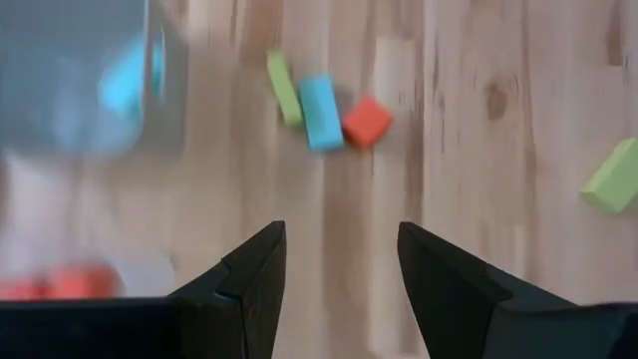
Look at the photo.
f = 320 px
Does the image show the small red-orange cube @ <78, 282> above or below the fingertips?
Below.
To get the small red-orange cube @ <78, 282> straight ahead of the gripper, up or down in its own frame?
Down.
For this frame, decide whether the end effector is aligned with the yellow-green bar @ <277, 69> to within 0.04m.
No.
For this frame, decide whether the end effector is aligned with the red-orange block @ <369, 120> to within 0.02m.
No.
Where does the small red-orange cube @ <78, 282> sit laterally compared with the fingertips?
Left: 0.20m.
